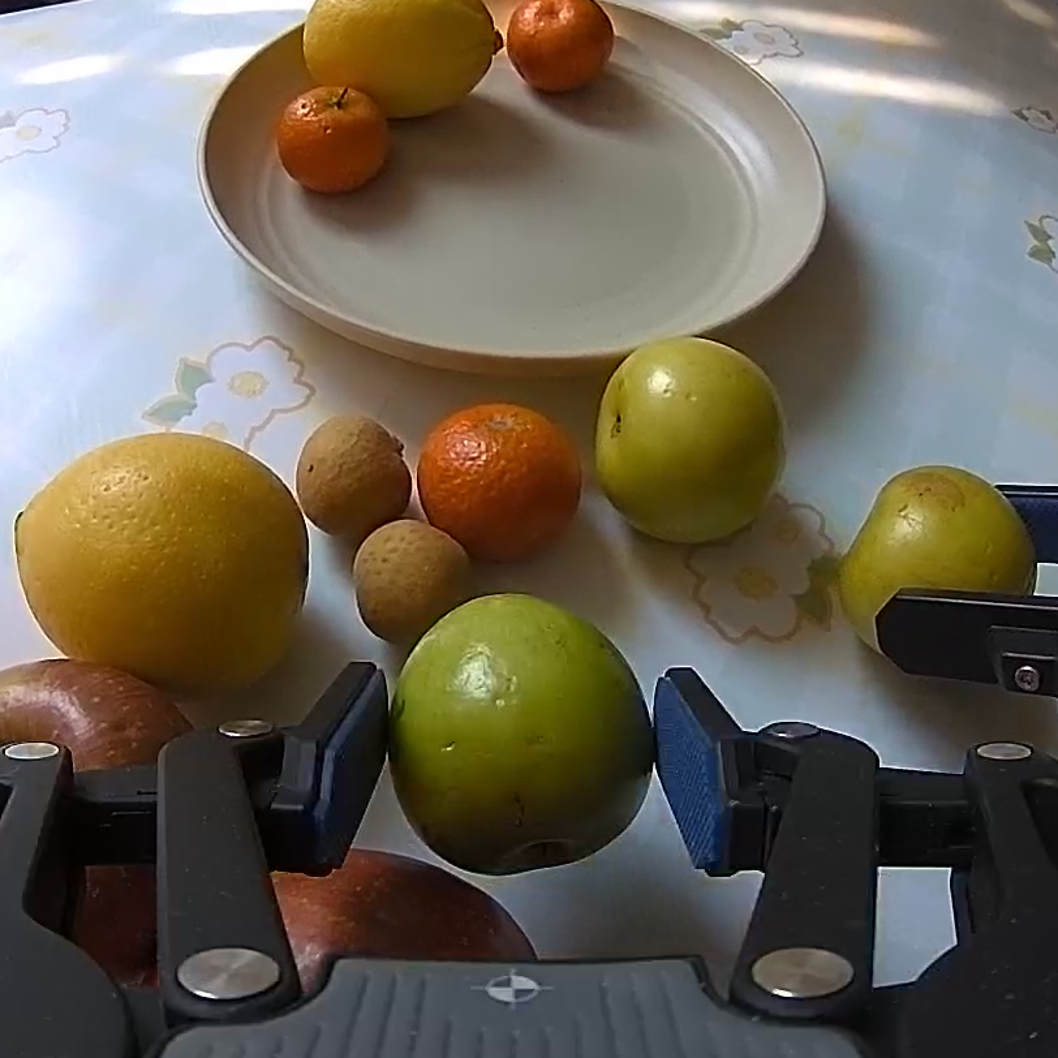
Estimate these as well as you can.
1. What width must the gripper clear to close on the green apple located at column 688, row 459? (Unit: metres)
0.043m
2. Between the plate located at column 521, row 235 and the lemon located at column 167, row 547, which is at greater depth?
the plate
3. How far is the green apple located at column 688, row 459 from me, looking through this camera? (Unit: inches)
8.3in
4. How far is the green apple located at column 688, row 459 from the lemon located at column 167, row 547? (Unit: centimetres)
11.1cm
